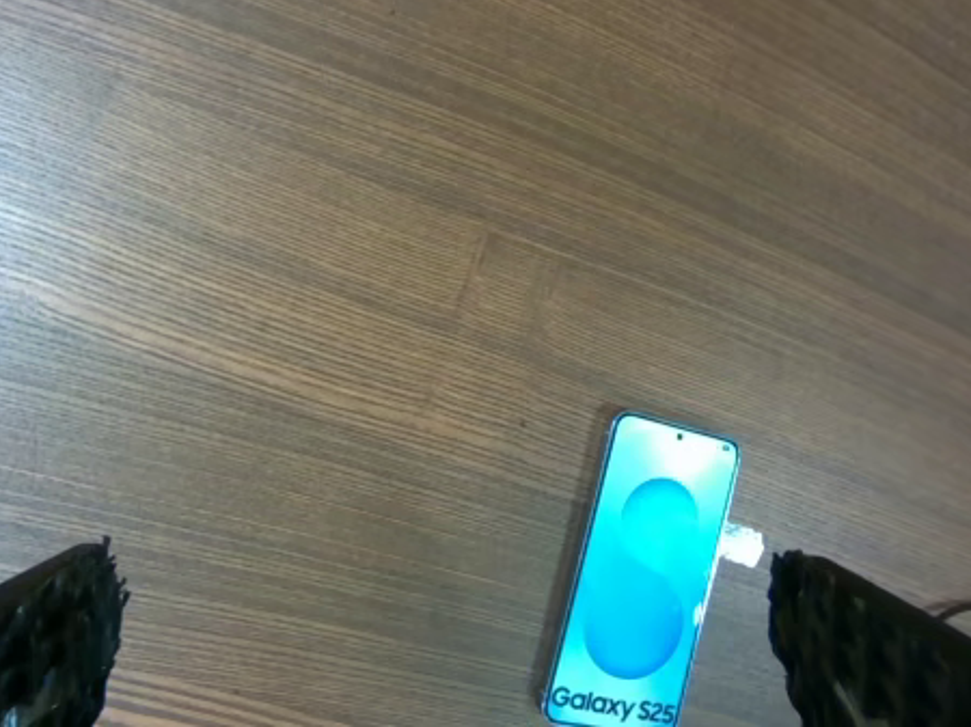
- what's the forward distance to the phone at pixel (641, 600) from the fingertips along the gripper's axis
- 17 centimeters
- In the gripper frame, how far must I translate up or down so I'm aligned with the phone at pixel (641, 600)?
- down 18 centimeters
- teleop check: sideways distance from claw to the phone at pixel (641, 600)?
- right 9 centimeters
